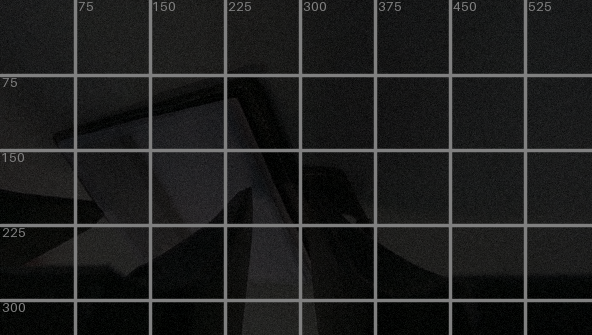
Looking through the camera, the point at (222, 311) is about 76 millimeters away.
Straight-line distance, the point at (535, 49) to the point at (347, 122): 56 millimeters.
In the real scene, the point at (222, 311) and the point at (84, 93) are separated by 159 millimeters, point to point.
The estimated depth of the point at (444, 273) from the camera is 145 millimeters.
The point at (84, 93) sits 185 millimeters from the camera.
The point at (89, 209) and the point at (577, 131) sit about 226 millimeters from each other.
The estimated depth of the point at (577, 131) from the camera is 98 millimeters.
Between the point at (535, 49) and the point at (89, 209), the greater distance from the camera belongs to the point at (89, 209).
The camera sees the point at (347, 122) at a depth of 127 millimeters.
